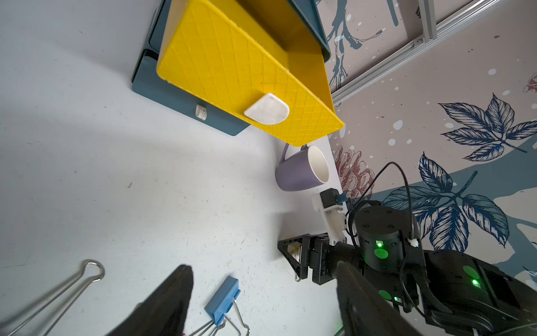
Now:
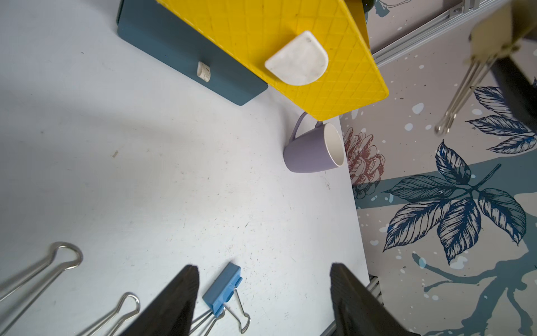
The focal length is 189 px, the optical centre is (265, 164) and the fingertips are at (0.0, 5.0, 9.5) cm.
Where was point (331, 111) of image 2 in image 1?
[303, 139]
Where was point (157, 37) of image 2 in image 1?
[163, 90]
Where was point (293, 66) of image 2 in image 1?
[265, 113]
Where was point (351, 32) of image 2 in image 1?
[301, 89]
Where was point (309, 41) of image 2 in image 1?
[272, 98]
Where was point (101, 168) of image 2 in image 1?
[118, 197]
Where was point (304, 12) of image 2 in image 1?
[266, 81]
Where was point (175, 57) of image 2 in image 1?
[177, 103]
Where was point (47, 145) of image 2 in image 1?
[78, 181]
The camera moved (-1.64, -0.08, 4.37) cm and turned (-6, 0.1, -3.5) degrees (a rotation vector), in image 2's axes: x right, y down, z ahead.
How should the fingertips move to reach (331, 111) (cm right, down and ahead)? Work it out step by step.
Match in image 1: (303, 139)
Lens distortion: small
Corrected for the turn = (303, 139) rotated by (6, -0.1, 3.5) degrees = (305, 121)
Disparity in x = 305 − 331 = -26 px
Pixels from centre = 305 − 265 = 40 px
Depth = (focal length × move right − pixels from centre × move ahead) / disparity = (189 × (-1.64) − 40 × 4.37) / (-26) = (-309.96 − 174.8) / (-26) = -484.76 / (-26) = 18.6 cm
Right of the camera ≈ 6.6 cm
Down from the camera ≈ -4.9 cm
From the fingertips = (right, down, depth) − fingertips = (6.6, -4.9, 18.6) − (0.0, 5.0, 9.5) = (6.6, -9.9, 9.1) cm
Between the fingers? no
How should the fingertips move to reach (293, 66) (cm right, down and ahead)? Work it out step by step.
Match in image 1: (265, 113)
Lens distortion: small
Corrected for the turn = (265, 113) rotated by (6, -0.1, 3.5) degrees = (269, 91)
Disparity in y = 91 − 66 = 25 px
Pixels from centre = 91 − 164 = -73 px
Depth = (focal length × move down − pixels from centre × move ahead) / disparity = (189 × (-0.08) − (-73) × 4.37) / 25 = (-15.12 − (-319.01)) / 25 = 303.89 / 25 = 12.2 cm
Right of the camera ≈ 1.9 cm
Down from the camera ≈ -5.9 cm
From the fingertips = (right, down, depth) − fingertips = (1.9, -5.9, 12.2) − (0.0, 5.0, 9.5) = (1.9, -10.9, 2.7) cm
Between the fingers? no
